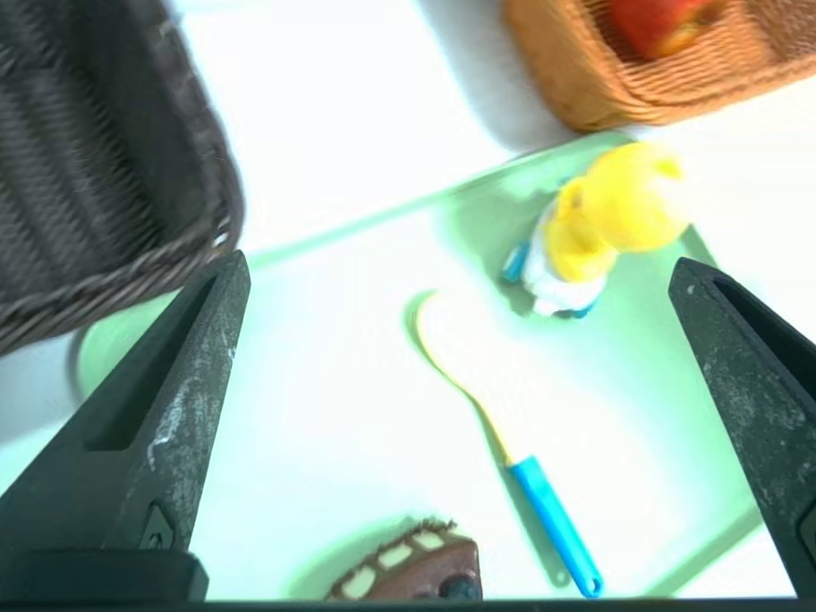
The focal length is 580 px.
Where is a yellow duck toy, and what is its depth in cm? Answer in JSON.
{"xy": [616, 212], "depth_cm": 27.3}
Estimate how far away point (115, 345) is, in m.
0.29
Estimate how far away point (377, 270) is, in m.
0.34
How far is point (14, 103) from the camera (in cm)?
30.6
